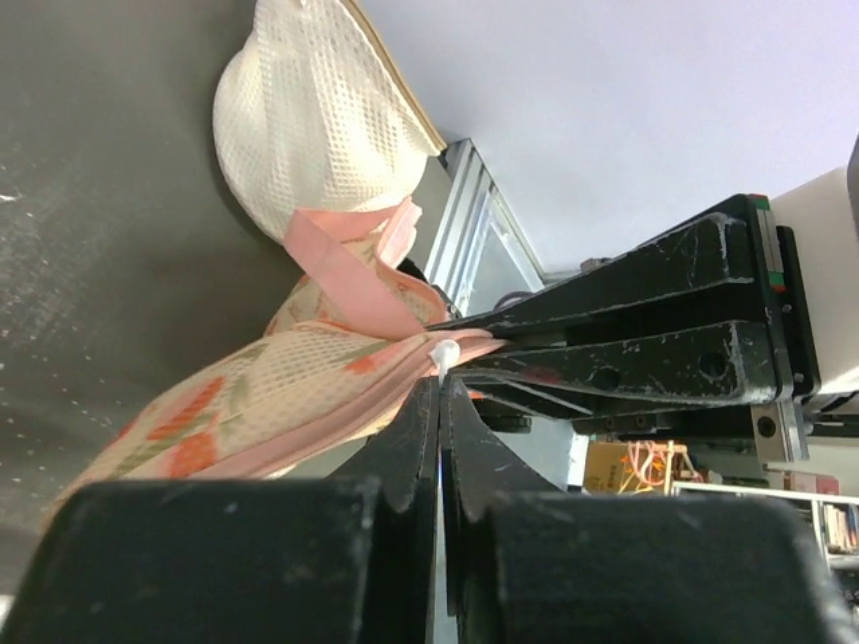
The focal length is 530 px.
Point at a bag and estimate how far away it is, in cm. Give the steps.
Position in the image: (320, 124)
Edge pixels: (221, 168), (392, 62)
Size in pixels = sqrt((392 - 221)^2 + (168 - 62)^2) = 201 px
Actual size ≈ 13.3 cm
Depth = focal length * actual size / size in pixels = 530 * 13.3 / 201 = 35.1 cm
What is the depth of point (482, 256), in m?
0.67
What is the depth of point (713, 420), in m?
0.18
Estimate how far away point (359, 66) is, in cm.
31.3
